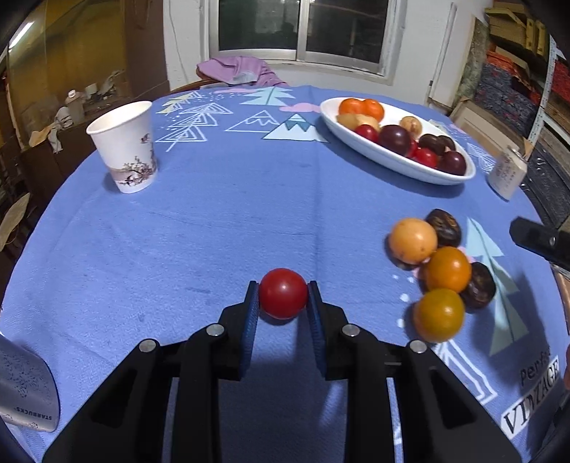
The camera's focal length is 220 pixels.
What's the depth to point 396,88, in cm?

109

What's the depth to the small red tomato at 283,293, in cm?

11

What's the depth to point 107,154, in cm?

15

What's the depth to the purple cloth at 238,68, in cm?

82

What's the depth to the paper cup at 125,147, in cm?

16

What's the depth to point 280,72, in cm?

107

